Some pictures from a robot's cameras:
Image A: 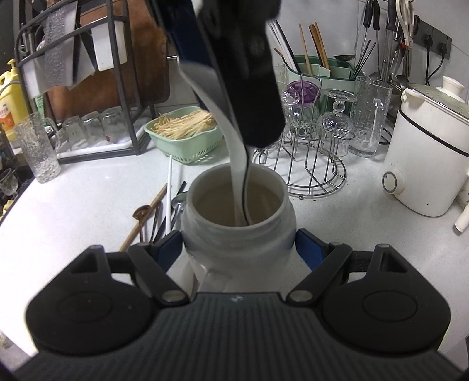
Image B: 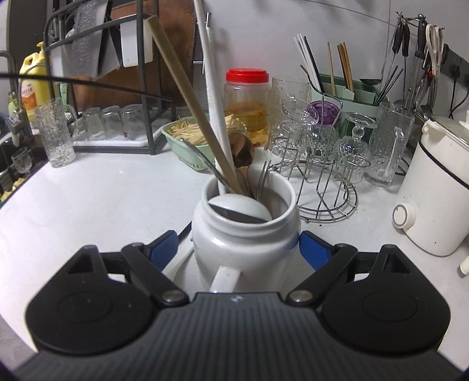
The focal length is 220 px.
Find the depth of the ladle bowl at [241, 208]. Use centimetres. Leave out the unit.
14
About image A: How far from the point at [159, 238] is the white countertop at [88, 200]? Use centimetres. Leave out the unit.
18
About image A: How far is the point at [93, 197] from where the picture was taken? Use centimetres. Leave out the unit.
32
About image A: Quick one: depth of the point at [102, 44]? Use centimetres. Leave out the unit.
29
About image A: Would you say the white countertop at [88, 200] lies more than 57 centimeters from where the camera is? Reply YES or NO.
NO.
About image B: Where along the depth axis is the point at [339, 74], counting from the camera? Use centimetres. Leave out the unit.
44
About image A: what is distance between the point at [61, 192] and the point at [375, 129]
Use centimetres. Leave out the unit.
62
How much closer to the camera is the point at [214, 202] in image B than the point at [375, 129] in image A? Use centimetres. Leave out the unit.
19
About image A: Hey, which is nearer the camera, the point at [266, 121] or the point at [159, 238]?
point at [266, 121]
